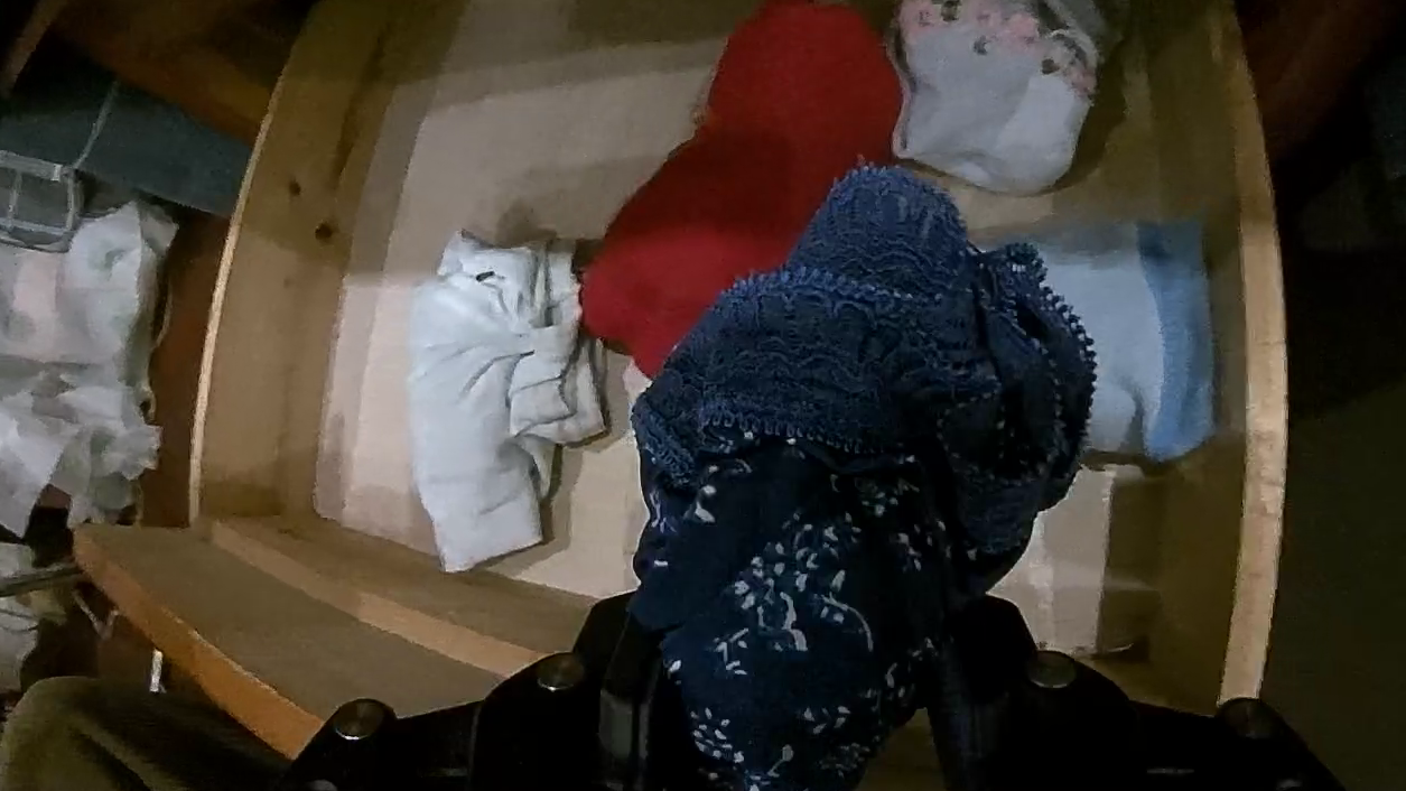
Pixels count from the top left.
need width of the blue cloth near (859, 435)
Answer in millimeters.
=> 52 mm
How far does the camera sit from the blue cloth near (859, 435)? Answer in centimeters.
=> 8.0 cm
